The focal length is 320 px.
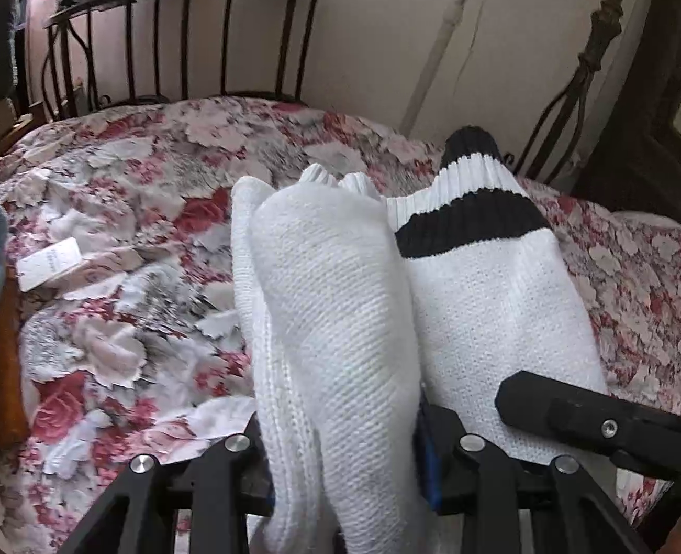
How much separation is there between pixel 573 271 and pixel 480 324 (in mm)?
503

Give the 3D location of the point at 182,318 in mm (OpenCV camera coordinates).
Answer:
(-150, 37, 276)

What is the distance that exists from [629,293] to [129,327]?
2.664 ft

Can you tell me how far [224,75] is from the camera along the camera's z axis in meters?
0.809

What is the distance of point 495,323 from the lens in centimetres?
10.6

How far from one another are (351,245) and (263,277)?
0.084 feet

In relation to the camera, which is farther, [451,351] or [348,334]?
[451,351]

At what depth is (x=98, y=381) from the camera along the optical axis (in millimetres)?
205

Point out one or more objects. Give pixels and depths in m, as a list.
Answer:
- plain pale wall [385, 31]: 0.715 m

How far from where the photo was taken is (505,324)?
10.4cm

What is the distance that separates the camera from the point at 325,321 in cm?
8.0

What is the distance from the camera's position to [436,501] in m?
0.057

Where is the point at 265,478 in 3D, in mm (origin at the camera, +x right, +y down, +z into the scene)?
(-20, 51, 68)

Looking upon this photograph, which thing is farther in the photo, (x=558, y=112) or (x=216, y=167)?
(x=558, y=112)

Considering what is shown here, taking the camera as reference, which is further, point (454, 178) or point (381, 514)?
point (454, 178)

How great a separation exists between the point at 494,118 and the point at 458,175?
0.921m

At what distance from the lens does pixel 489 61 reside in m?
0.690

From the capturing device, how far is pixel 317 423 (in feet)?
0.247
